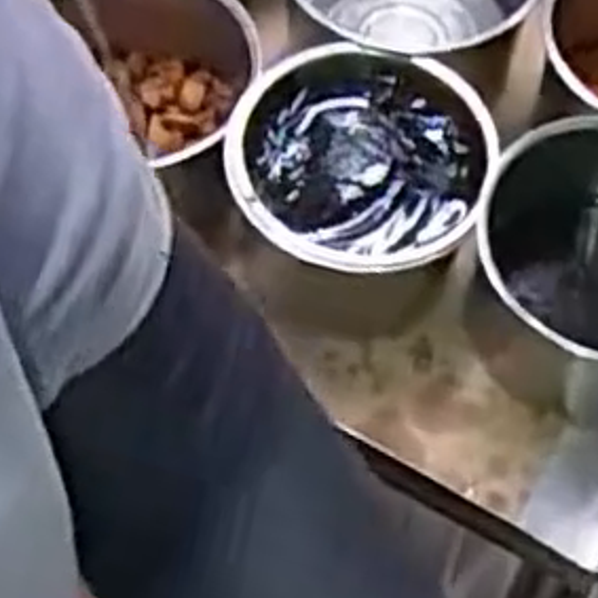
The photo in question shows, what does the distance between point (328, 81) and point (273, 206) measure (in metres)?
0.098

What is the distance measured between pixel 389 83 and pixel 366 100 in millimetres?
19

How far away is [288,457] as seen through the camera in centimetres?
42.0

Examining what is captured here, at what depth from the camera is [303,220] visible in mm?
762

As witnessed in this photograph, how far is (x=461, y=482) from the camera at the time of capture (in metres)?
0.773

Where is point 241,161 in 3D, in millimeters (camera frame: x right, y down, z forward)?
(-33, -80, 761)

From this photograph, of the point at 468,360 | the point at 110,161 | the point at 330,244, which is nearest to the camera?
the point at 110,161

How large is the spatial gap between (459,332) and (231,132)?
0.194 m

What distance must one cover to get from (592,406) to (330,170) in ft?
0.735

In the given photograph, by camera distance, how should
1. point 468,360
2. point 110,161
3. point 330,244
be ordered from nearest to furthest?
point 110,161 < point 330,244 < point 468,360

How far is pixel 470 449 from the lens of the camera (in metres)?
0.787

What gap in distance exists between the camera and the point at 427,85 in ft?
2.608

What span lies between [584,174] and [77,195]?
561 millimetres

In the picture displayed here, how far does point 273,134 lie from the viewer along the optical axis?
2.559 feet

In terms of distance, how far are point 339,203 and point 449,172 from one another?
0.229ft

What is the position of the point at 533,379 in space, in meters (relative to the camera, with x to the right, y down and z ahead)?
(0.147, 0.050, 0.821)

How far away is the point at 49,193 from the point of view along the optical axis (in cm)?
30.6

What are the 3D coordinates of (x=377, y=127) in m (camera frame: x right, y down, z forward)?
(0.048, -0.105, 0.795)

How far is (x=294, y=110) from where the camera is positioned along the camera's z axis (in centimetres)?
79.2

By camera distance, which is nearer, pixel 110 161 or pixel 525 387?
pixel 110 161

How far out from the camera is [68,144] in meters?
0.310

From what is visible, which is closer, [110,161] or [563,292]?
[110,161]
